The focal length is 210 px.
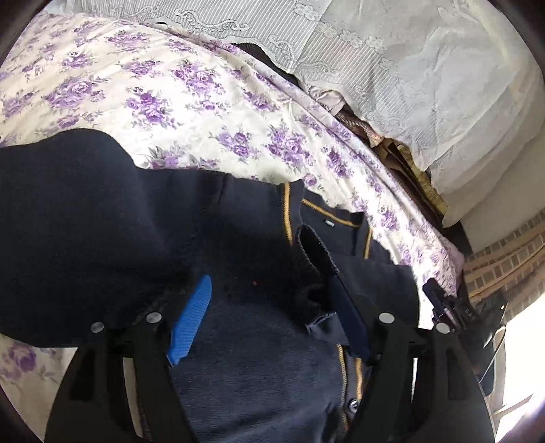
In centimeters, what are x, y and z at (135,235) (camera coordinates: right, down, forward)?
(-7.6, 0.6, 10.1)

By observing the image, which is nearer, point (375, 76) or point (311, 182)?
point (311, 182)

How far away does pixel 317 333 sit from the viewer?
0.15 metres

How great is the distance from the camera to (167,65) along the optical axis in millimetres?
184

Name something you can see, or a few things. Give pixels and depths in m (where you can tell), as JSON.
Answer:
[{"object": "navy knit cardigan", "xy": [143, 235], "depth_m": 0.106}, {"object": "sleeve cuff", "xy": [316, 245]}, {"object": "floral bedspread", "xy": [190, 102], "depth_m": 0.195}]

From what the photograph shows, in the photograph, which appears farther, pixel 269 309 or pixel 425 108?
pixel 425 108

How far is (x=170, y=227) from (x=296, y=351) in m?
0.12

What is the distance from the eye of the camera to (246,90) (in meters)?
0.26

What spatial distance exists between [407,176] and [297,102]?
0.43m

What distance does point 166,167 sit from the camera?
154 millimetres

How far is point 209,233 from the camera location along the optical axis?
142 millimetres

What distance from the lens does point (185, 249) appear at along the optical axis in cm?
12.4

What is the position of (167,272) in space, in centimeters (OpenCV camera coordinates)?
(-6.1, 2.9, 11.1)

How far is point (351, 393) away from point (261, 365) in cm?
10.2

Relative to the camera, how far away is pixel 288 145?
273 millimetres

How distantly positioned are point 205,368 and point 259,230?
0.369 feet

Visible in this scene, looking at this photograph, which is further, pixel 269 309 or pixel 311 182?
pixel 311 182

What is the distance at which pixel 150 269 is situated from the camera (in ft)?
0.34
